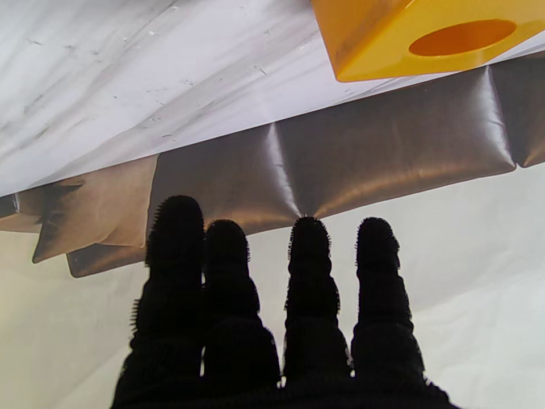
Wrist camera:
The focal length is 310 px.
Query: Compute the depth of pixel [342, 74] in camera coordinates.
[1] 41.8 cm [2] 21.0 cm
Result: [2] 21.0 cm
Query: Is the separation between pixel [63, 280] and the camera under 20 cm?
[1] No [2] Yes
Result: [1] No
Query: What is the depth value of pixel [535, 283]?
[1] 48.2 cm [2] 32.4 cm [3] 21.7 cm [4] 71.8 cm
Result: [1] 48.2 cm
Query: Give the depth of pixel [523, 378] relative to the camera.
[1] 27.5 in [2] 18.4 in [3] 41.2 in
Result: [2] 18.4 in
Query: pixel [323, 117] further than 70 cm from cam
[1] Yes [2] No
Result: [2] No
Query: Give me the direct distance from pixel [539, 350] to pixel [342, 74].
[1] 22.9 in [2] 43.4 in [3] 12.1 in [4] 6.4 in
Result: [1] 22.9 in
